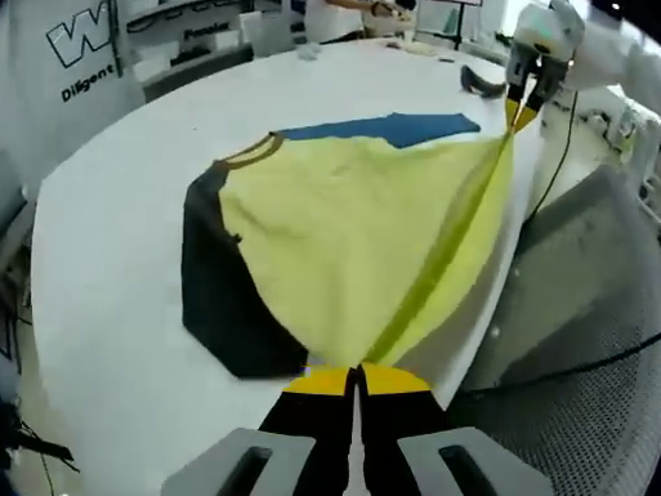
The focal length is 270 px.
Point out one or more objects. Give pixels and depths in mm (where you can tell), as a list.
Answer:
- dark sleeve [218, 295]: 263 mm
- tan collar [249, 151]: 440 mm
- blue template [384, 128]: 491 mm
- yellow garment [352, 238]: 301 mm
- white table [107, 255]

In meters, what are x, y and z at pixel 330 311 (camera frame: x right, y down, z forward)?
(-0.001, 0.058, 0.246)

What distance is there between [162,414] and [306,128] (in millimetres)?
501

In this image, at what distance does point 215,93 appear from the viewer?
70.1 cm

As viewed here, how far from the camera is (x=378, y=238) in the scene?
0.30m

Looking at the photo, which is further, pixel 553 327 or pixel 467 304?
pixel 467 304

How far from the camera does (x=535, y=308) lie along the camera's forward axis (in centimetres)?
22.0

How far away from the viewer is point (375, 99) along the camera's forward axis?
0.60 meters

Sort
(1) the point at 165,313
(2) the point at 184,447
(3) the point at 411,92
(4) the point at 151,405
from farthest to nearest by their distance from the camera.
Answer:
1. (3) the point at 411,92
2. (1) the point at 165,313
3. (4) the point at 151,405
4. (2) the point at 184,447

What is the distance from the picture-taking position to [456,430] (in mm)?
56

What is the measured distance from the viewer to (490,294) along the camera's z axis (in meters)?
0.26

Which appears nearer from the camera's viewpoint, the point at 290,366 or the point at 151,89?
the point at 290,366

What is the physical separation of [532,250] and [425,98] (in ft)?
1.74

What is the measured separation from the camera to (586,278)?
0.565ft

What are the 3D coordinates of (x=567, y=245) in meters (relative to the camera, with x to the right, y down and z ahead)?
(0.275, -0.001, 0.230)

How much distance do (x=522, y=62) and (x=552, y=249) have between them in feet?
0.81

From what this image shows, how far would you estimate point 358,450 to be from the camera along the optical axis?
17.3cm
